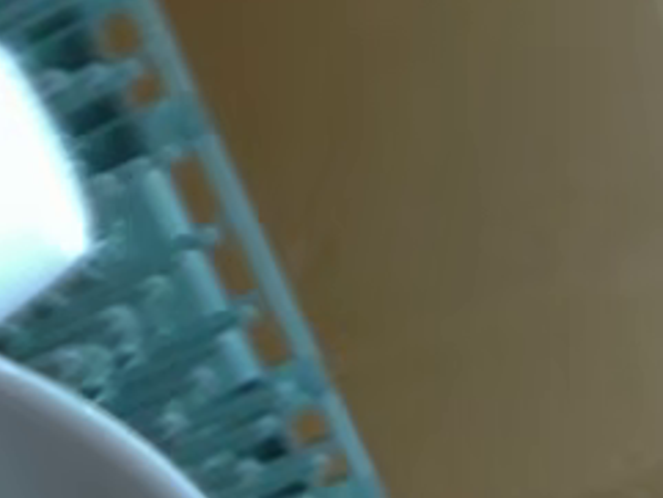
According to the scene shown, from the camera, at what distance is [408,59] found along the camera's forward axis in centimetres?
70.6

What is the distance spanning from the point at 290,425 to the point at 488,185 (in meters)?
0.256

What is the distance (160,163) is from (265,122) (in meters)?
0.188

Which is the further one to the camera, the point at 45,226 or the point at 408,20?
the point at 408,20

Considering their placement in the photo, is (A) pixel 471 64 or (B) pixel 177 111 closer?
(B) pixel 177 111

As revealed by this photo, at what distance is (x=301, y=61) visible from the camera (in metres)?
0.719

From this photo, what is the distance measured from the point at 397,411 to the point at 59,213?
1.479 ft

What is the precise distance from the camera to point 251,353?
1.898 ft

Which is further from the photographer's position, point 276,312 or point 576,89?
point 576,89

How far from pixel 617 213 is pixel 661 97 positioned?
94 millimetres

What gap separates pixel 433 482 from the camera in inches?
29.85

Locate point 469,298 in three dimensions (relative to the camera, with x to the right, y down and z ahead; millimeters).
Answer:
(112, 41, 727)

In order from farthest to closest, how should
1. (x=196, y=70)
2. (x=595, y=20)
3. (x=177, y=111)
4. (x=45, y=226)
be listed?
1. (x=196, y=70)
2. (x=595, y=20)
3. (x=177, y=111)
4. (x=45, y=226)

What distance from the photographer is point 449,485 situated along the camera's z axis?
75.7 cm

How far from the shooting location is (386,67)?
70.9 centimetres

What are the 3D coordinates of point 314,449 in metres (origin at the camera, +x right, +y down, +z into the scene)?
(-0.011, 0.135, 0.598)

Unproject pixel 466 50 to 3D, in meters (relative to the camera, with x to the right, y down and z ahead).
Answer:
(0.105, -0.154, 0.699)

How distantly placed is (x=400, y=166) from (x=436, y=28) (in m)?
0.110

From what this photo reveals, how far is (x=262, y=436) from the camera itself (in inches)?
22.80

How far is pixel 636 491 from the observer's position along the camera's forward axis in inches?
28.84

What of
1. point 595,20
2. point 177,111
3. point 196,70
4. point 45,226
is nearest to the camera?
point 45,226

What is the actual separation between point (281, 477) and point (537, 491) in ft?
0.885

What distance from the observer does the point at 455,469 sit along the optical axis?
75.4 centimetres
